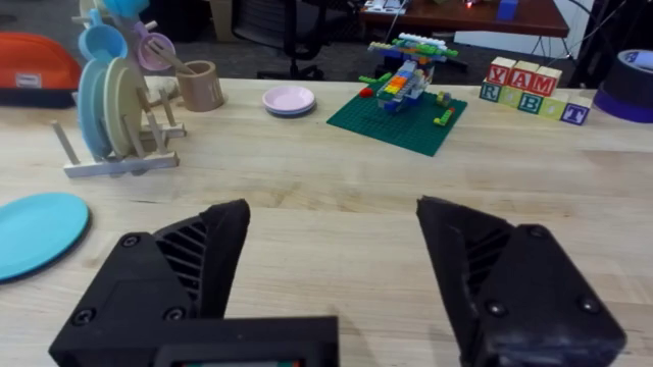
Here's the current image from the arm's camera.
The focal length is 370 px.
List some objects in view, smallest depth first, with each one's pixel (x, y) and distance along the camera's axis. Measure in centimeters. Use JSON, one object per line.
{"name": "blue plate", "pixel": [36, 230], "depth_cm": 37.8}
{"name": "blue plate", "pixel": [91, 90], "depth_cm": 39.8}
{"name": "beige plate", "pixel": [120, 99], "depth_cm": 41.3}
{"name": "colorful lego model", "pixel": [420, 55], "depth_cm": 50.0}
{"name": "green lego baseplate", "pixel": [412, 127], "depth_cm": 52.2}
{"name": "blue toy cup", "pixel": [103, 43], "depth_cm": 52.2}
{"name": "wooden letter block", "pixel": [576, 111], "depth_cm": 52.2}
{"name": "tape roll", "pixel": [626, 92], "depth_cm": 52.4}
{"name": "wooden letter block", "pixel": [546, 80], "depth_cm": 52.5}
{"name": "wooden letter block", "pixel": [553, 106], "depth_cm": 53.5}
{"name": "wooden letter block", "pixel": [521, 75], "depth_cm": 54.2}
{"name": "colorful lego model", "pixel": [522, 86], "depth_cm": 54.7}
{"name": "wooden cup", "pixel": [201, 92], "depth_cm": 54.8}
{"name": "wooden letter block", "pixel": [531, 103], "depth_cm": 55.1}
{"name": "wooden letter block", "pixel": [500, 68], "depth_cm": 55.6}
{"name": "wooden letter block", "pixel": [509, 96], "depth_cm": 56.5}
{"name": "pink plate", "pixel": [284, 98], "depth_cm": 58.0}
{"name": "wooden letter block", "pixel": [490, 92], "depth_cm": 58.2}
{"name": "black office chair", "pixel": [296, 28], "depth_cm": 182.5}

